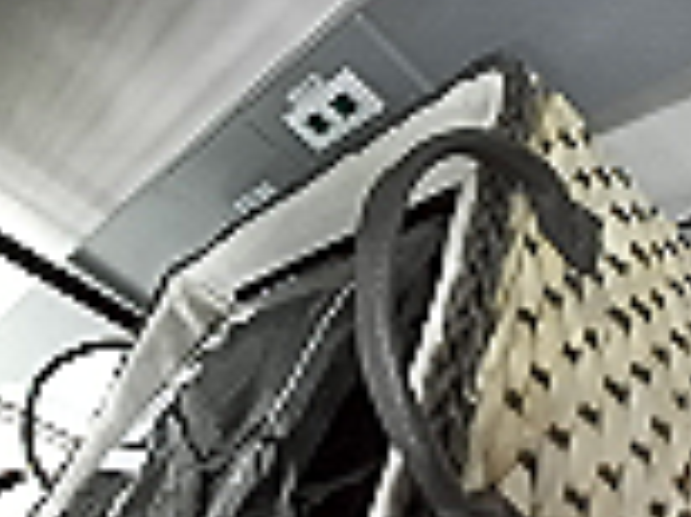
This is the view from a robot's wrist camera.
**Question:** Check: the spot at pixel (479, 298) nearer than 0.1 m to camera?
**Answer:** No.

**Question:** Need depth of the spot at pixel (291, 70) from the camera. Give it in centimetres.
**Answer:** 35.2

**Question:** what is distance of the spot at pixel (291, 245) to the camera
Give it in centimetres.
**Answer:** 42.5

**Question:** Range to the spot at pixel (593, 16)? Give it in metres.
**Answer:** 0.267

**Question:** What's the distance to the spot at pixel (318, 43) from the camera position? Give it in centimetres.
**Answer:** 33.2

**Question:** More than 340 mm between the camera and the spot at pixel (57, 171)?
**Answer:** Yes.

